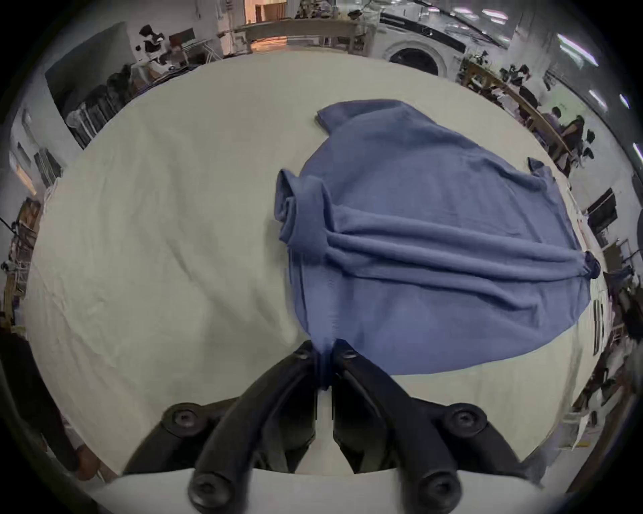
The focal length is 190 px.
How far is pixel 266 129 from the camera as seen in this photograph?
185 mm

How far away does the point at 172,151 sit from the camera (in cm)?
16.7

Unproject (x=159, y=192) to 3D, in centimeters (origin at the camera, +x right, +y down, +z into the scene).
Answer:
(-18.3, -7.3, 15.5)

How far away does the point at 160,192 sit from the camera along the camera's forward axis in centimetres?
15.6

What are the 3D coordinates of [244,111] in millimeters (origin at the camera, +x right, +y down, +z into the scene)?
(-107, -203, 201)

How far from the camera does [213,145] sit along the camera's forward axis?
0.564ft

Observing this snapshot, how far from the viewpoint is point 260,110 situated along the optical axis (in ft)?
0.665

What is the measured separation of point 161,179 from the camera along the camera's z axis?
155mm

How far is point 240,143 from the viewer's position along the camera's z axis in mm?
174

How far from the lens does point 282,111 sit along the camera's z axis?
201 millimetres

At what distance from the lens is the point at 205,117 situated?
0.642ft

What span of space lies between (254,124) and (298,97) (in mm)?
101

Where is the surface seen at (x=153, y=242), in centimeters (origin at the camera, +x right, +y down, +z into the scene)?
(-17.9, -1.6, 15.1)
